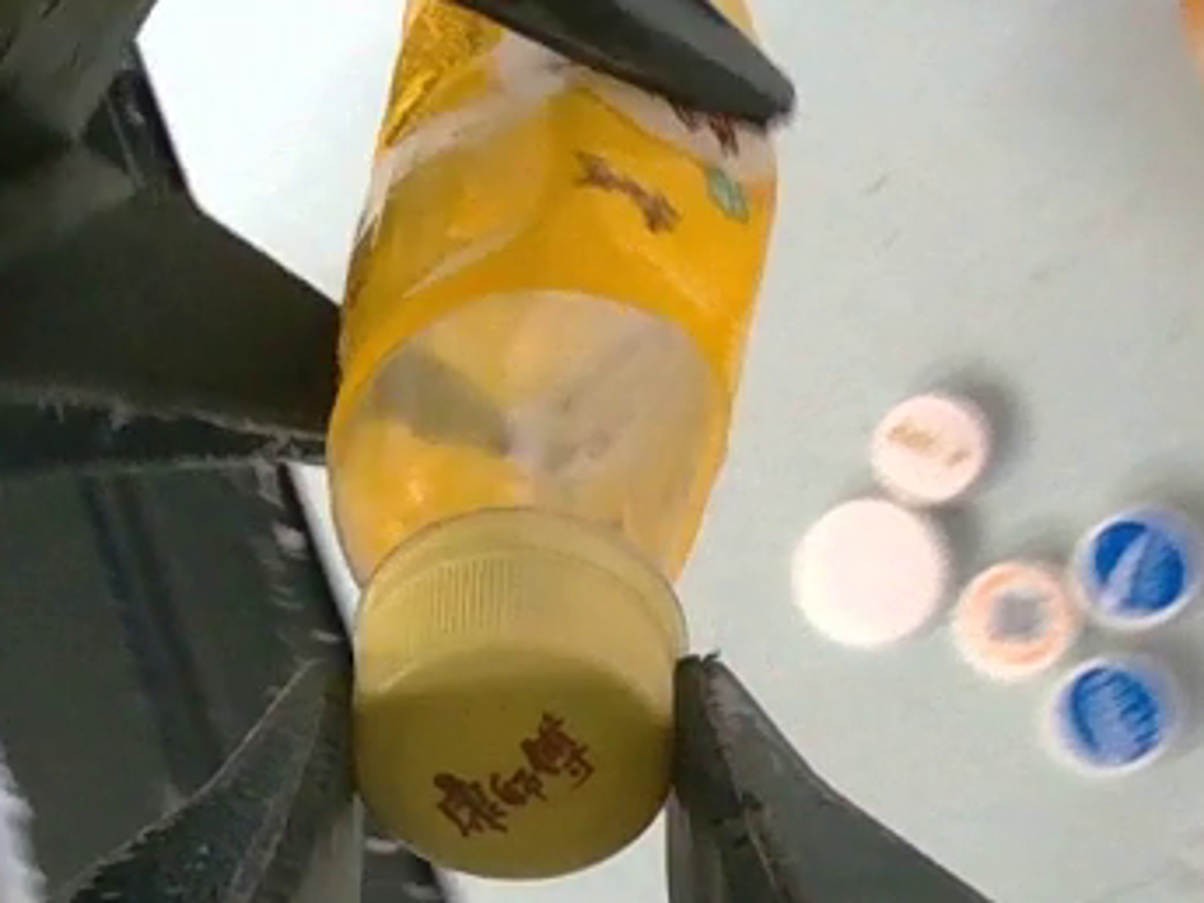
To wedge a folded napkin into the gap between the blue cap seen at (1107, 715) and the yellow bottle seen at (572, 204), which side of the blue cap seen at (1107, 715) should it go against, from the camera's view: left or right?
Left
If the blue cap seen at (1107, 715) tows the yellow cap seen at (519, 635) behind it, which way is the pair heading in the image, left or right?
Right
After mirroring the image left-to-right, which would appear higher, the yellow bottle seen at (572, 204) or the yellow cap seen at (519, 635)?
The yellow bottle
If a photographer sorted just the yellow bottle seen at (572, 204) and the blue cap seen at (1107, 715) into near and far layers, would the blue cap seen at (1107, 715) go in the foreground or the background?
The background
